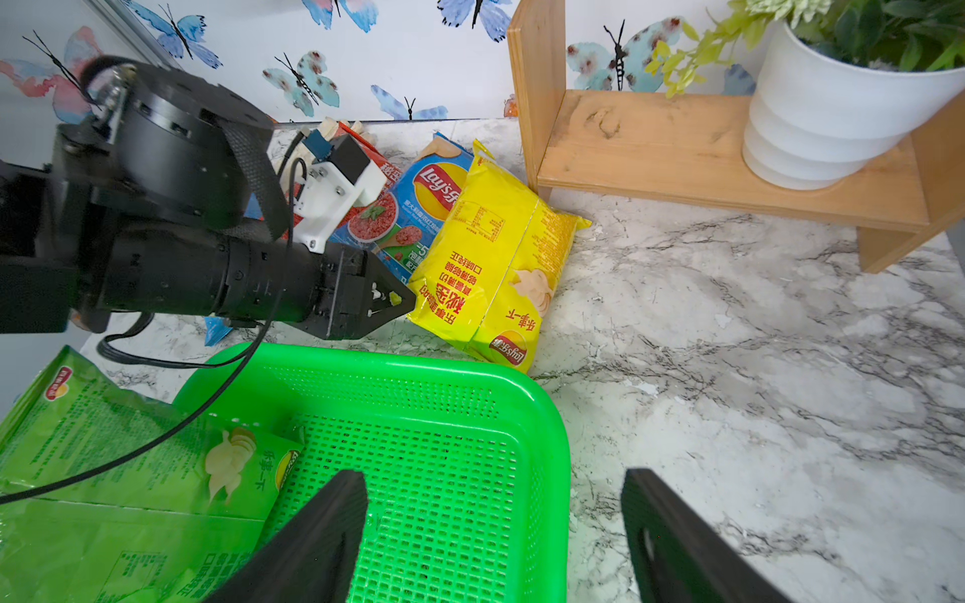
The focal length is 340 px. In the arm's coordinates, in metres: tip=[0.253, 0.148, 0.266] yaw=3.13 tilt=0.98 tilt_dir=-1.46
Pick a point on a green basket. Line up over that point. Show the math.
Green basket: pixel (548, 418)
Where the gripper would land: (535, 499)
Gap right in the image ≈ 0.016 m
Gap up in the image ≈ 0.049 m
Image right, in the arm's axes = (cos(yaw), sin(yaw)) = (cos(3.13), sin(3.13)) = (-1.000, 0.012)
Image up, in the arm's axes = (-sin(yaw), cos(yaw)) = (-0.012, -1.000)
Move = gap right × image right + gap up × image up = 0.016 × (-1.000, 0.012) + 0.049 × (-0.012, -1.000) = (-0.017, -0.049) m
Goal = tip + move = (0.253, 0.148) + (-0.017, -0.049) = (0.236, 0.099) m
Length of the move = √((-0.017)² + (-0.049)²) = 0.052 m
Lined up before moving (within 0.02 m)? 0.052 ≥ 0.02, so no
